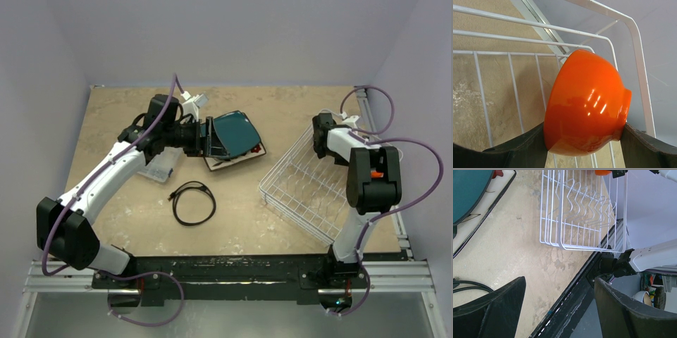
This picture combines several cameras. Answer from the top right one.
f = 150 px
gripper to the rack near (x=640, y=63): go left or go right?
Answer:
right
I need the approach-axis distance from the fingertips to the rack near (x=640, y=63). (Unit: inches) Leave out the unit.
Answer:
2.7
